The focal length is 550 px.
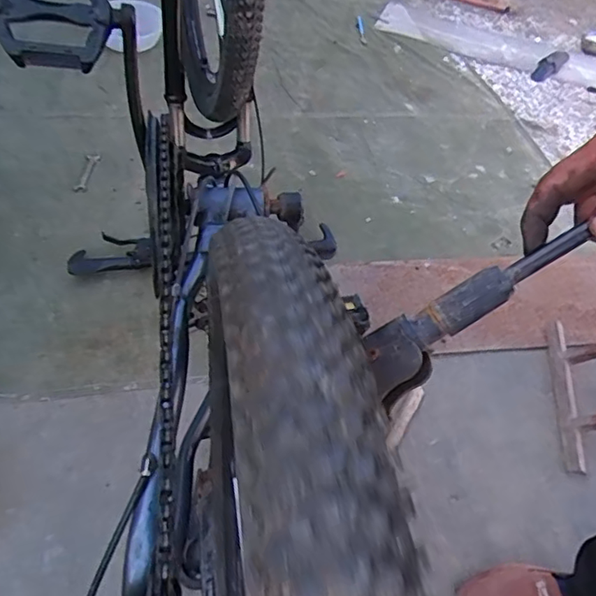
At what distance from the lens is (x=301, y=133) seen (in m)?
1.580

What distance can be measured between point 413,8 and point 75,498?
2.137 meters

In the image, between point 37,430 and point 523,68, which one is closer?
point 37,430

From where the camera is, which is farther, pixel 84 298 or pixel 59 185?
pixel 59 185

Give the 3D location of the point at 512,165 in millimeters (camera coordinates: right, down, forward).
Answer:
(624, -384, 1561)

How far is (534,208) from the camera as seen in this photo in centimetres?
33.3

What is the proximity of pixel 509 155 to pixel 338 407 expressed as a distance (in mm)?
1631

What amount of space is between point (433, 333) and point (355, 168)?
1.223 metres

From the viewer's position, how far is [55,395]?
3.227 ft

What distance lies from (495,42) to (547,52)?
19.7 cm

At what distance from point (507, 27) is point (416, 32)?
402mm

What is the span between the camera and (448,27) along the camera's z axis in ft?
7.018

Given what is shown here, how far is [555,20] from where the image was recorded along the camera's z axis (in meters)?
2.208

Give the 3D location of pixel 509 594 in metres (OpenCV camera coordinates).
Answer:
(0.307, 0.430, 0.810)

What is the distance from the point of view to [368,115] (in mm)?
1690

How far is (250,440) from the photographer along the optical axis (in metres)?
0.155

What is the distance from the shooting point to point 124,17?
0.400m

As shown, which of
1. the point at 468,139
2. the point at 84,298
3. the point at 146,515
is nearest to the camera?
the point at 146,515

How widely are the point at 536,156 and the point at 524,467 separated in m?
1.026

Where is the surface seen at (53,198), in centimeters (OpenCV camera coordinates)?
(-58.5, -23.8, 131.2)

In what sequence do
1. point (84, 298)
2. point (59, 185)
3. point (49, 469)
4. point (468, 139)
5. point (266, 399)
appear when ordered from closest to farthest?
point (266, 399)
point (49, 469)
point (84, 298)
point (59, 185)
point (468, 139)

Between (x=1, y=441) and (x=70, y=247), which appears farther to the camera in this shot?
(x=70, y=247)

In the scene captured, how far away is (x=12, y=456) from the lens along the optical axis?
90.9 centimetres
